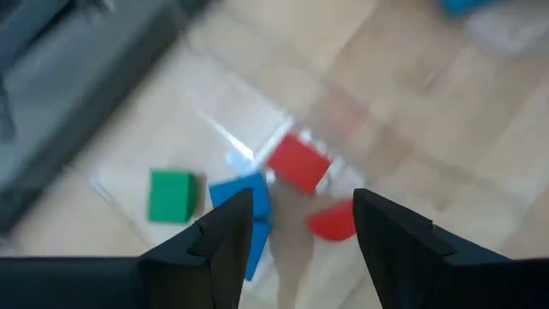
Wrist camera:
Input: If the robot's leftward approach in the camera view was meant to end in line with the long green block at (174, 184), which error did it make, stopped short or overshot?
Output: stopped short
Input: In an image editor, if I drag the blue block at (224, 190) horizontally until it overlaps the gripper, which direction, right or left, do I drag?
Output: right
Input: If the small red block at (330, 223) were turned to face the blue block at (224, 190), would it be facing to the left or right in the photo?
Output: left
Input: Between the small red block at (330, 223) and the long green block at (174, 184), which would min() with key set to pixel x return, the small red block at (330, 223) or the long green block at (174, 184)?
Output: the long green block
